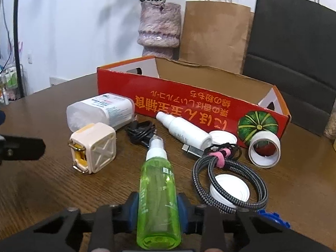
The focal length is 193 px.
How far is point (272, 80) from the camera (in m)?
0.384
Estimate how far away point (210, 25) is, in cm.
44.5
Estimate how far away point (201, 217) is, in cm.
9.4
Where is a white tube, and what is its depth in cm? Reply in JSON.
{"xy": [263, 150], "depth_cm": 24.8}
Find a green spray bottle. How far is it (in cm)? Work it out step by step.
Pixel: (158, 192)
Edge pixels: (138, 192), (176, 192)
Apparent size = 176 − 138 = 38 px
Real size ≈ 2.6 cm
Distance from the camera = focal length × real size ÷ apparent size = 193 × 2.6 ÷ 38 = 13.2 cm
